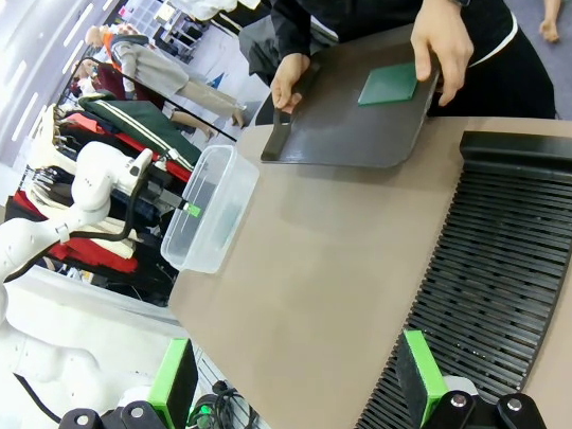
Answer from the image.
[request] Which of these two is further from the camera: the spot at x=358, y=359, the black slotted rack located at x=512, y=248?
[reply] spot at x=358, y=359
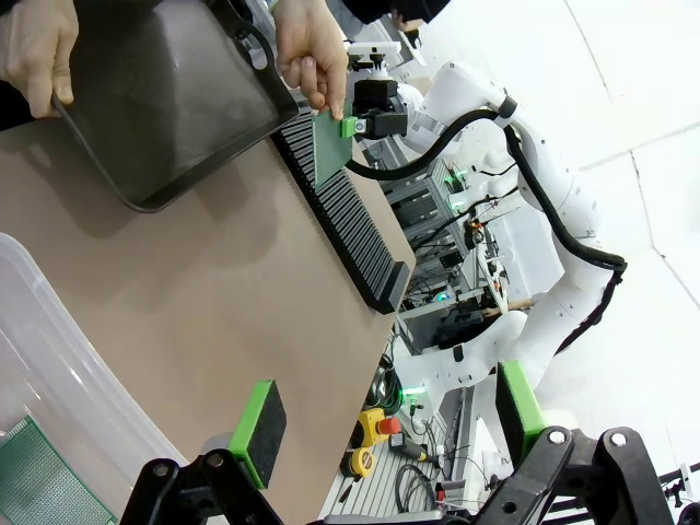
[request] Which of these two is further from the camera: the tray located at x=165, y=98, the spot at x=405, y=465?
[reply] spot at x=405, y=465
